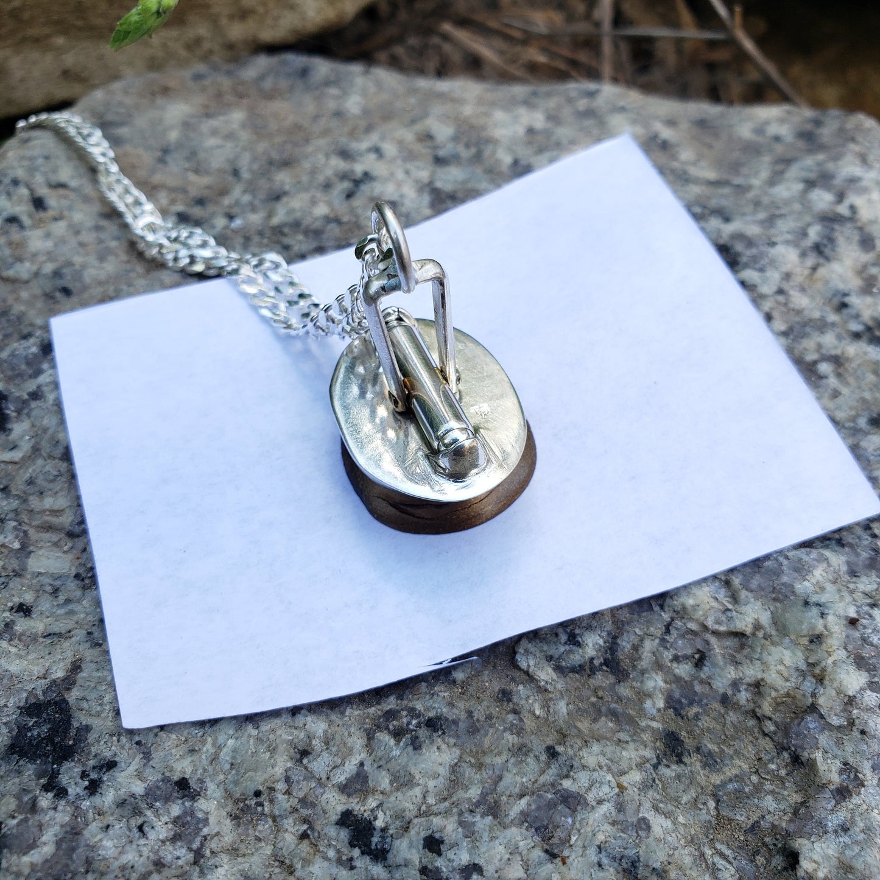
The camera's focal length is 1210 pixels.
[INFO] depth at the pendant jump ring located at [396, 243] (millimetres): 112
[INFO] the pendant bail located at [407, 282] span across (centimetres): 0.8
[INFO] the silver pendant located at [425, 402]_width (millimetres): 18
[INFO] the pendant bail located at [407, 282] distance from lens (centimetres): 11.5
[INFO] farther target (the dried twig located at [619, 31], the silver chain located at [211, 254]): dried twig
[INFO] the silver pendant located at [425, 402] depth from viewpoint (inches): 4.7
